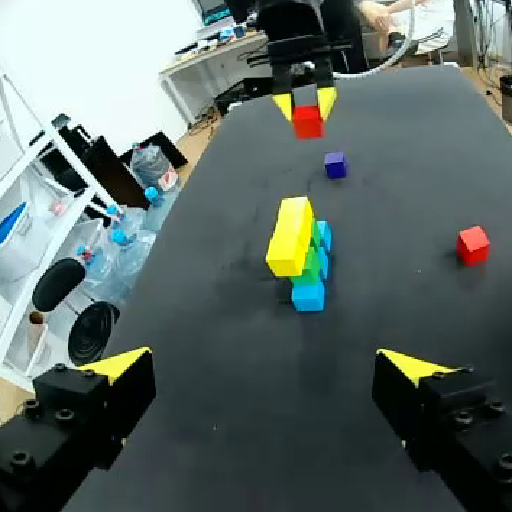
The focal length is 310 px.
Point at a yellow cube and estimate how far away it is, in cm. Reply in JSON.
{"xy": [291, 239], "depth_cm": 31.4}
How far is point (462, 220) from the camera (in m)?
0.34
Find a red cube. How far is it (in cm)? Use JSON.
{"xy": [473, 246], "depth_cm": 27.8}
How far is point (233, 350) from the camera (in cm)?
35.5
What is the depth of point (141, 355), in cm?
9.5
